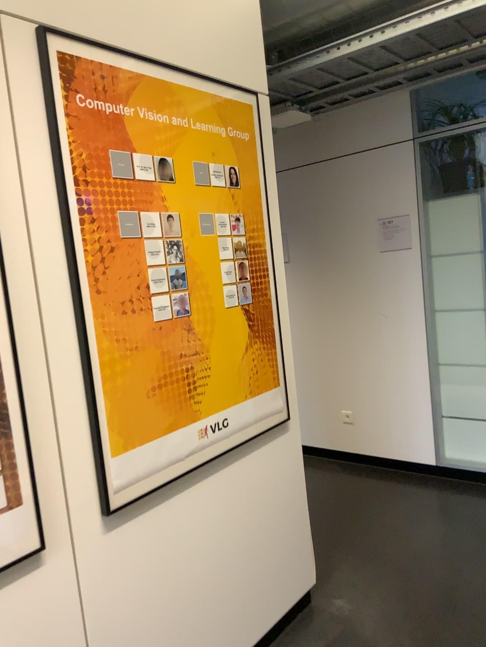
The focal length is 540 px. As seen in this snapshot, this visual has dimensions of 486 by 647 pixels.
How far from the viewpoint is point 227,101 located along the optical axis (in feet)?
6.40

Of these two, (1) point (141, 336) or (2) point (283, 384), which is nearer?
(1) point (141, 336)

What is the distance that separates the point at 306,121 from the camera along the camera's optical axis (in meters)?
3.54

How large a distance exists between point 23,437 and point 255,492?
102cm

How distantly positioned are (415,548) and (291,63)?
2.39 metres

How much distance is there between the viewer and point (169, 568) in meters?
1.68

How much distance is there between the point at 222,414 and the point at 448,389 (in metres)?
2.15

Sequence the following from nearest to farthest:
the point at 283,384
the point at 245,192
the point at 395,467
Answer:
the point at 245,192 < the point at 283,384 < the point at 395,467

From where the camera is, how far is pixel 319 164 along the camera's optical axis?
3.70 meters

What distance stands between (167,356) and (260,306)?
1.69 ft

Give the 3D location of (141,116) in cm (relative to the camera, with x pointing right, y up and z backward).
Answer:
(-30, 60, -161)

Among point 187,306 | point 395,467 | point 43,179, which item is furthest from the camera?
point 395,467

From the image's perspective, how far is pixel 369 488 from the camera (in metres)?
3.45

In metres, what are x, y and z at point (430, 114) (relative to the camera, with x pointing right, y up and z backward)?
(1.24, 1.33, -3.53)

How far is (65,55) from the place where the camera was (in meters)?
1.41

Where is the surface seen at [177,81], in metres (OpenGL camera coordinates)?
(-0.21, 0.75, -1.72)

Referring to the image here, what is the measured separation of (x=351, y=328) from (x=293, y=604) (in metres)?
1.94

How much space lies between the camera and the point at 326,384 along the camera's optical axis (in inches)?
154

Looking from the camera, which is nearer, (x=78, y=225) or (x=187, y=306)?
(x=78, y=225)

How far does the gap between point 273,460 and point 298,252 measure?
207 cm

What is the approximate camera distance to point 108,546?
1.50 metres

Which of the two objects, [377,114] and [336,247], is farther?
[336,247]

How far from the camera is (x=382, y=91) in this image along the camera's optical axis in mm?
2938
